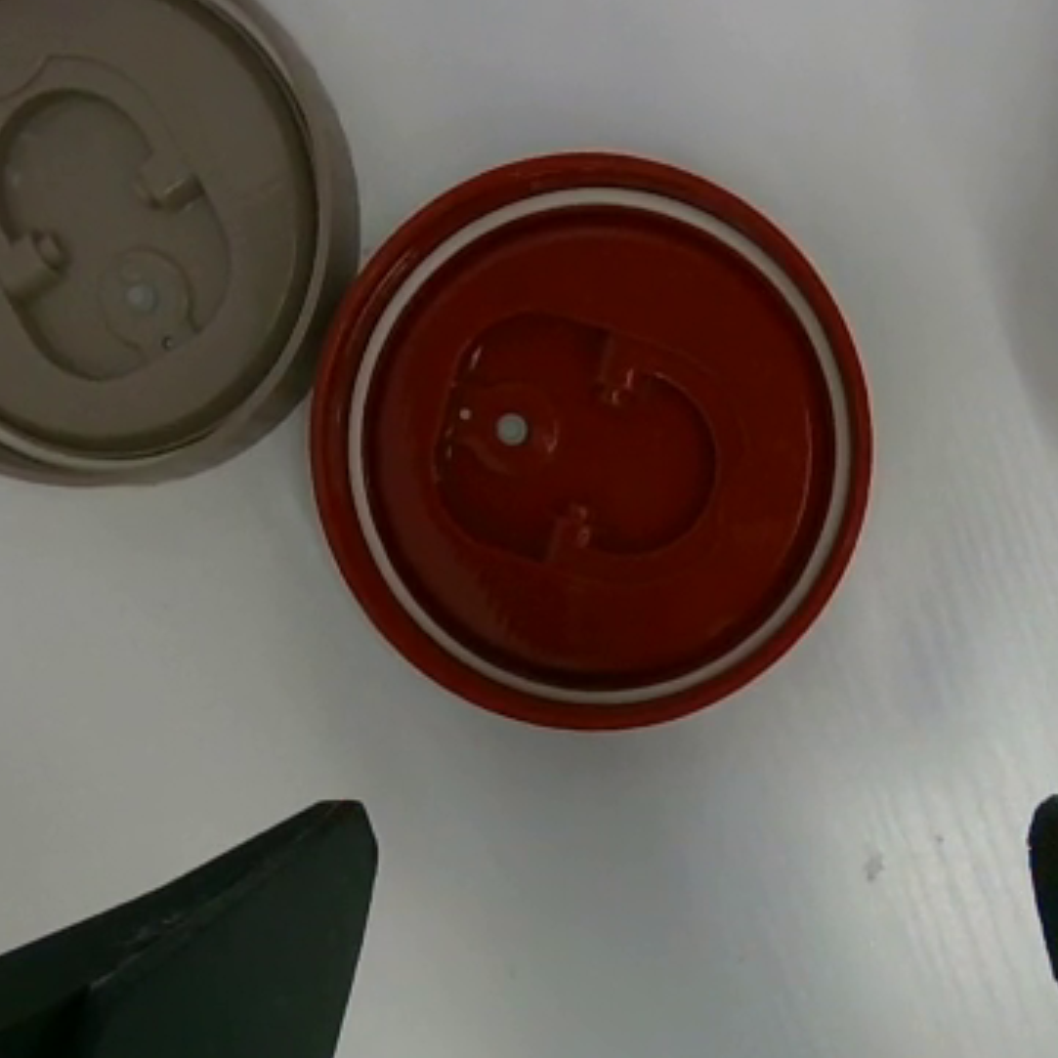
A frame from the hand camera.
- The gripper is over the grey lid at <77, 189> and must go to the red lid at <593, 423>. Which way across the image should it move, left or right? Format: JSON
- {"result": "right"}
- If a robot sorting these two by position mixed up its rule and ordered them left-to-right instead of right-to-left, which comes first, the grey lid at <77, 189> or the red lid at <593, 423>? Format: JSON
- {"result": "the grey lid"}
